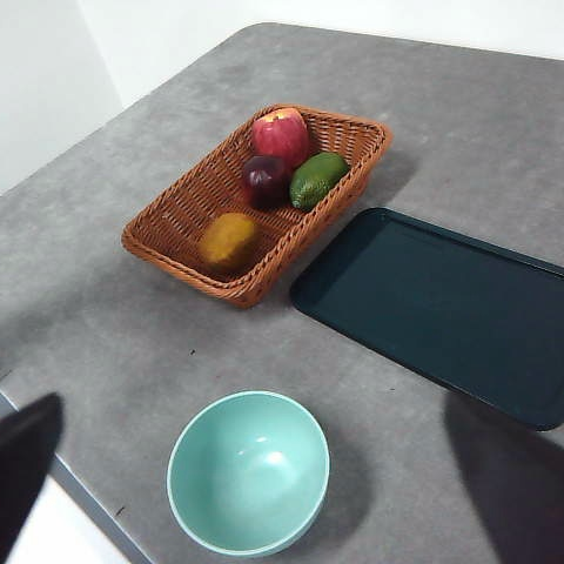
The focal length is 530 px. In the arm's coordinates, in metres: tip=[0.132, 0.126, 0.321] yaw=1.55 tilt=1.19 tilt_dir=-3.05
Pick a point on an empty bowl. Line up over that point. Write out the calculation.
Empty bowl: pixel (247, 472)
Going straight down, the gripper lands: below the image
Gap right in the image ~ -0.083 m
Gap up in the image ~ 0.128 m
Image right, in the arm's axes = (cos(yaw), sin(yaw)) = (cos(1.55), sin(1.55)) = (0.021, 1.000)
Image up, in the arm's axes = (-sin(yaw), cos(yaw)) = (-1.000, 0.021)
Move = gap right * image right + gap up * image up = -0.083 * (0.021, 1.000) + 0.128 * (-1.000, 0.021) = (-0.130, -0.080) m
New position = tip + move = (0.132, 0.126) + (-0.130, -0.080) = (0.002, 0.046) m
Length of the move = sqrt((-0.130)**2 + (-0.080)**2) = 0.153 m
Already lined up (within 0.02 m)? 0.153 >= 0.02, so no
